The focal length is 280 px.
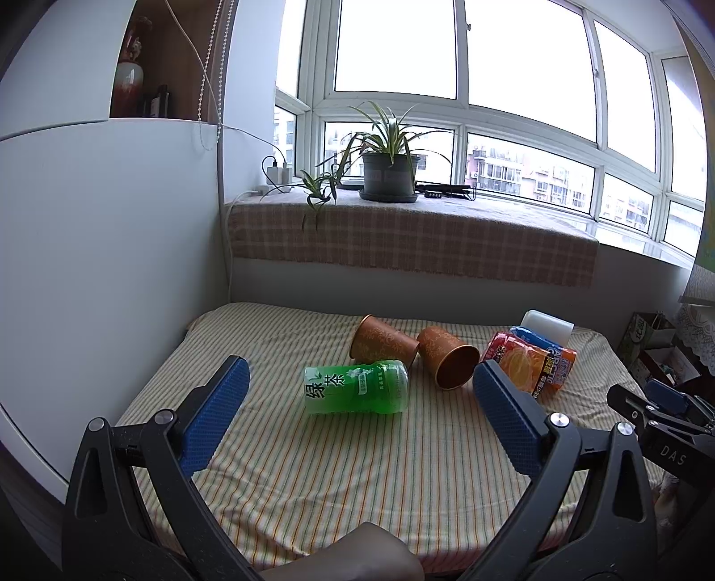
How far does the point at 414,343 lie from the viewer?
364 millimetres

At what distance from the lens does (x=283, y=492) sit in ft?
0.675

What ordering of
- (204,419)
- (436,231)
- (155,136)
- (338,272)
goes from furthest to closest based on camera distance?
(338,272)
(436,231)
(155,136)
(204,419)

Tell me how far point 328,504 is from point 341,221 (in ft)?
1.635

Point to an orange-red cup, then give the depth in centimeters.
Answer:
(439, 348), 34.9 centimeters

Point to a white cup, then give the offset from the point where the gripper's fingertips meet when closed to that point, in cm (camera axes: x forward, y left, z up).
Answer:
[548,329], offset (24.3, -31.4, -4.2)

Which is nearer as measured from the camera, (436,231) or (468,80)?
(436,231)

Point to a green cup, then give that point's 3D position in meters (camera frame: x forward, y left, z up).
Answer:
(356, 387), at (0.286, 0.002, -0.114)

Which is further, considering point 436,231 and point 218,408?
point 436,231

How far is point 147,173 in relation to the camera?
0.338m

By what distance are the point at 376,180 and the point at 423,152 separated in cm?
73.4

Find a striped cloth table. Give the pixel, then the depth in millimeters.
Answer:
(358,469), 237 millimeters

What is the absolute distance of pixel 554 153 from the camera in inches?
41.80

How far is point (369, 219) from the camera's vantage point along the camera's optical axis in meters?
0.555

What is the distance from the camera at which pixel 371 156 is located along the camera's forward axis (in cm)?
60.2

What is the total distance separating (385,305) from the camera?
0.616 m

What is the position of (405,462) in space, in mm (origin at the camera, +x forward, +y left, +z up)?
(246, -51, -192)

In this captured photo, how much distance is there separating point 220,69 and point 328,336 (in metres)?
0.620

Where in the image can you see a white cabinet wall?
[112, 268]

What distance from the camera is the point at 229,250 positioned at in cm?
61.1

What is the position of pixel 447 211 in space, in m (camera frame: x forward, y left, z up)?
(0.560, -0.192, 0.154)

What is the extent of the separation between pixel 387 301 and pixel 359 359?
0.254 m

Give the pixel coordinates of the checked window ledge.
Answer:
[425, 237]
